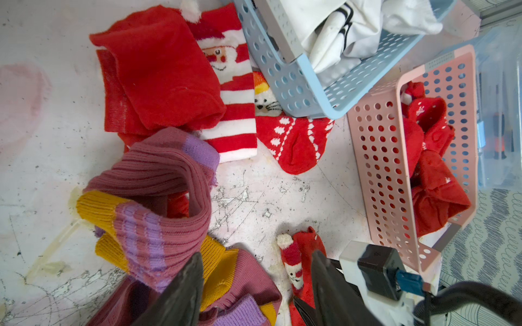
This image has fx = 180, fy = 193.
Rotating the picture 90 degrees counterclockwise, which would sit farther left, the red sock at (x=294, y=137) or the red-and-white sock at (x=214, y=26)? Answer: the red-and-white sock
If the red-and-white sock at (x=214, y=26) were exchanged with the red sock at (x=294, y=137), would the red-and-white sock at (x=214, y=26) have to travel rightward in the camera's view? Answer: yes
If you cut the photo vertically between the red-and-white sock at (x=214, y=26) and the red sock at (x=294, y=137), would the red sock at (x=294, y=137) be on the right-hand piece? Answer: yes
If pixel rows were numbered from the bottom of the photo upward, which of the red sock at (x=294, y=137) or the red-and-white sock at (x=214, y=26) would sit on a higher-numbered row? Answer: the red-and-white sock
